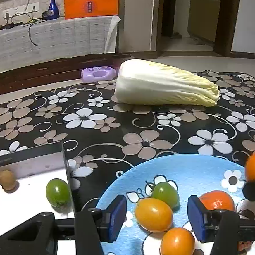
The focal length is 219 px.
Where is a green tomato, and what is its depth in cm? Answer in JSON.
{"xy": [165, 194], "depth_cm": 21.9}
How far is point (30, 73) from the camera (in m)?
1.417
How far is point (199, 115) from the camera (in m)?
0.400
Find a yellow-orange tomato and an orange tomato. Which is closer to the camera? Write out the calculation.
Yellow-orange tomato: pixel (153, 214), depth ≈ 19.5 cm
Orange tomato: pixel (177, 244), depth ≈ 17.1 cm
Compare the depths: 17.1 < 19.5
Answer: orange tomato
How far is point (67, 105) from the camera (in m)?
0.399
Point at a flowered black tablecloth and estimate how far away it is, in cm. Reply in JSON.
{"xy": [87, 130], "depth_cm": 34.1}
